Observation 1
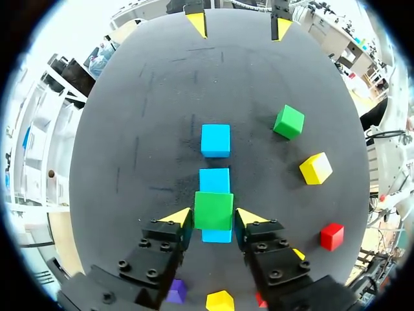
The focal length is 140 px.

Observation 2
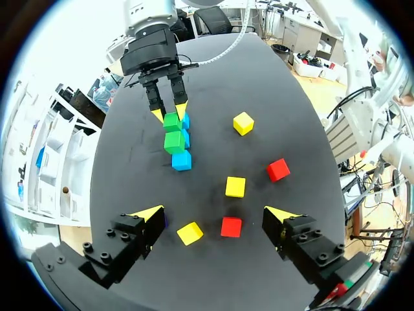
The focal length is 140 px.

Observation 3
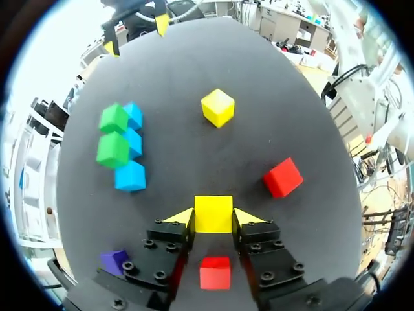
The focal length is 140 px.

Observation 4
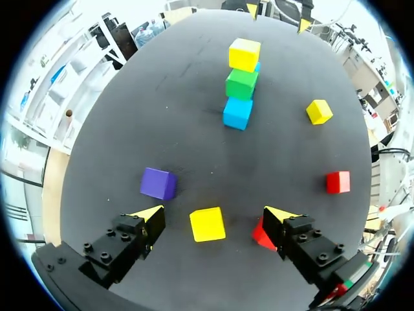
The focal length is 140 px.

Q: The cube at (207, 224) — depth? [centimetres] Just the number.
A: 11.9
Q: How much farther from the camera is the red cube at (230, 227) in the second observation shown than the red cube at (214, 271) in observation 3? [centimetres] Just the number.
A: 9.6
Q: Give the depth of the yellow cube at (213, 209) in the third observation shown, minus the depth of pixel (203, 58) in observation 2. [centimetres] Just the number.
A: -29.2
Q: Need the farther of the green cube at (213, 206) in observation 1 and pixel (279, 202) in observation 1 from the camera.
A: pixel (279, 202) in observation 1
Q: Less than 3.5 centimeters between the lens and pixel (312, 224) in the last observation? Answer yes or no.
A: No.
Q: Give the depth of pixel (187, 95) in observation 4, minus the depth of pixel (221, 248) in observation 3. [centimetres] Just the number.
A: 6.6
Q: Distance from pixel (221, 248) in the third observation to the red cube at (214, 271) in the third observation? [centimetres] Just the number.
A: 3.5
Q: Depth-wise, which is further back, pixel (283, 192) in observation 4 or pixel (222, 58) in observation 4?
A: pixel (222, 58) in observation 4
